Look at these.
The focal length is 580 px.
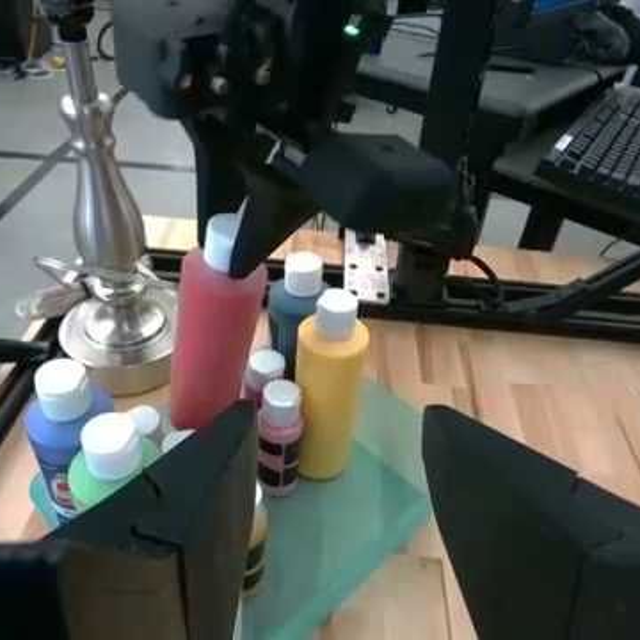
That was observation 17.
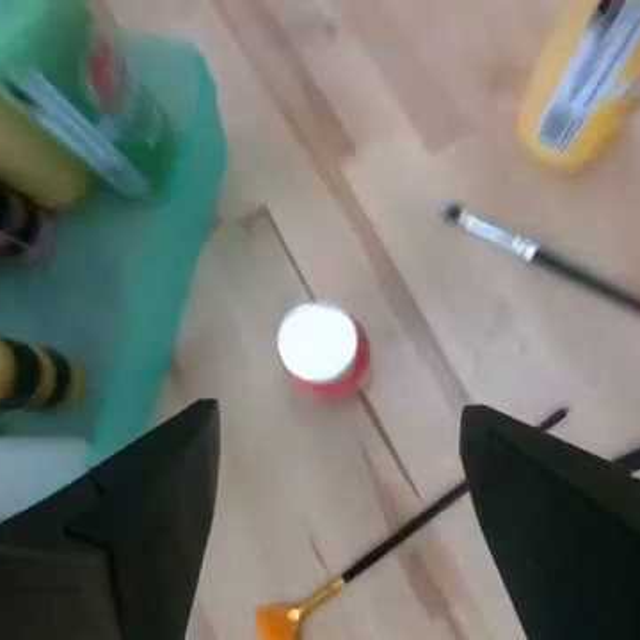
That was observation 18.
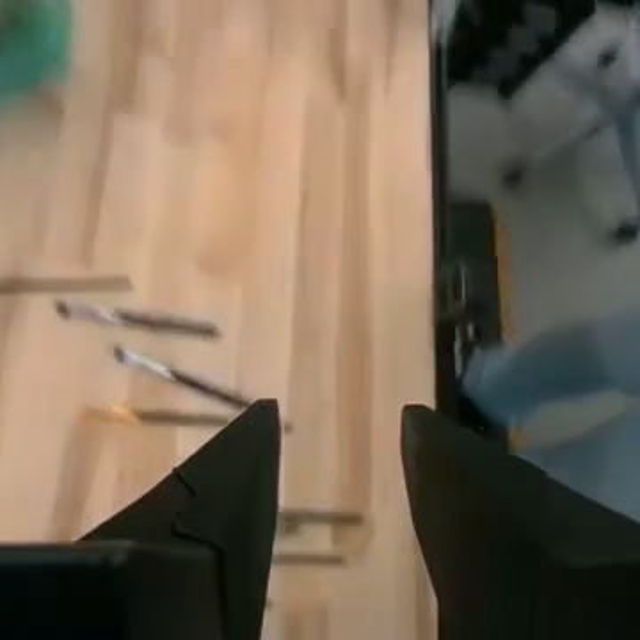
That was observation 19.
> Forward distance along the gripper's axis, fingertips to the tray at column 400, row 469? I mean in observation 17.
31.4 cm
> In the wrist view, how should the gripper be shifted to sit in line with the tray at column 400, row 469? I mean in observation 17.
right 8.1 cm and down 22.1 cm
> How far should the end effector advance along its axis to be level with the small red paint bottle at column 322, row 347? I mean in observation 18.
8.2 cm
